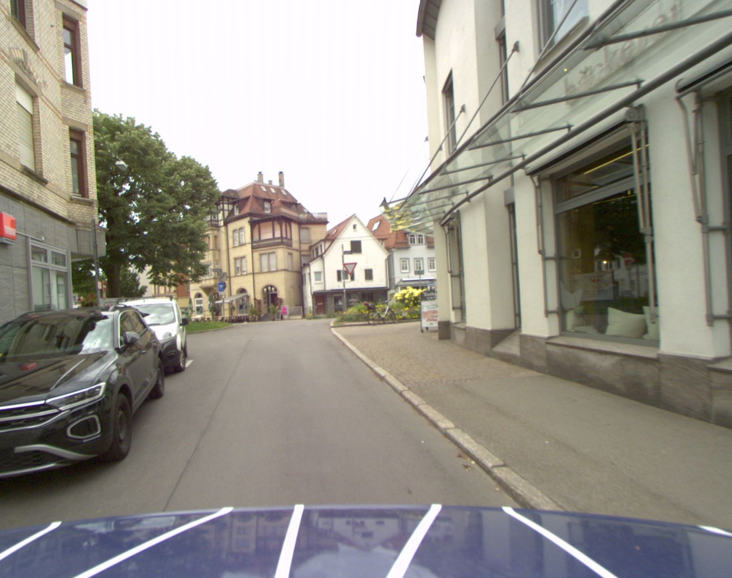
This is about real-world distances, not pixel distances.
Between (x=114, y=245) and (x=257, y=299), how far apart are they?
23.4 meters

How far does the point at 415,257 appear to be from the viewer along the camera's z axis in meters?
43.7

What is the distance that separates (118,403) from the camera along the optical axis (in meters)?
3.78

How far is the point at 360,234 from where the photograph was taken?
41.6 m

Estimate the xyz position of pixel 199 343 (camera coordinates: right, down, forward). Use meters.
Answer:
(-6.69, 2.19, 15.22)

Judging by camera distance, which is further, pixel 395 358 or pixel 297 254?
pixel 297 254

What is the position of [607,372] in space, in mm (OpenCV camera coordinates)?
(2787, 1007, 5343)

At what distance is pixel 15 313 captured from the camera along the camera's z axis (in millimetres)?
7369

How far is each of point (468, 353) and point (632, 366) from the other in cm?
435

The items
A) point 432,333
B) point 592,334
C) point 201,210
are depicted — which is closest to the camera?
point 592,334

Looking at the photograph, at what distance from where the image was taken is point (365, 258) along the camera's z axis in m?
41.7

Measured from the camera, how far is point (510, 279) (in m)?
8.34

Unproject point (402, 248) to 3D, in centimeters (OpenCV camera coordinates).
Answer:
(330, -412, 4322)

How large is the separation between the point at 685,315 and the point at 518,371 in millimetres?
3062

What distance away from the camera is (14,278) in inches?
292

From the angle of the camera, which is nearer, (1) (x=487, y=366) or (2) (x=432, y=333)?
(1) (x=487, y=366)

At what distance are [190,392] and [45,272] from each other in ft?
18.1

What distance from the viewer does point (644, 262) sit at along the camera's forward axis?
499 centimetres

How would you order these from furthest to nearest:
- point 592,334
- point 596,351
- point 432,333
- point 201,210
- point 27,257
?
1. point 201,210
2. point 432,333
3. point 27,257
4. point 592,334
5. point 596,351

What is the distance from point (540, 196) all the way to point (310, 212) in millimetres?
46202

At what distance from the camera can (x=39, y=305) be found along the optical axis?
372 inches

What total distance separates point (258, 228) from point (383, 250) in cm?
1356

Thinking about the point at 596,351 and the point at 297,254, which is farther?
the point at 297,254
